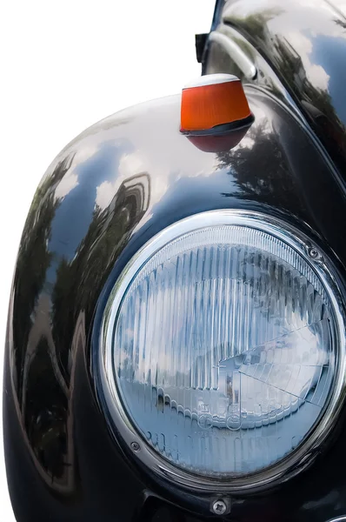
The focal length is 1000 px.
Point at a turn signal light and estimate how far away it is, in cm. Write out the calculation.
Pixel: (213, 103)
Endpoints: (181, 112), (244, 95)
Size in the image = √((244 − 181)² + (112 − 95)²) = 65 px
Actual size ≈ 5.1 cm
Distance = focal length × actual size / size in the image = 1000 × 5.1 / 65 = 78.5 cm
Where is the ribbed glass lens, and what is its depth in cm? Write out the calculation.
Pixel: (224, 351)
Endpoints: (216, 476), (231, 225)
Size in the image = √((231 − 216)² + (476 − 225)²) = 251 px
Actual size ≈ 17.5 cm
Distance = focal length × actual size / size in the image = 1000 × 17.5 / 251 = 69.7 cm
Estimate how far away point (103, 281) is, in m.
0.723
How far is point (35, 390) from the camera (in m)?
0.737
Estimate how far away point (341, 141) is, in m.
0.764
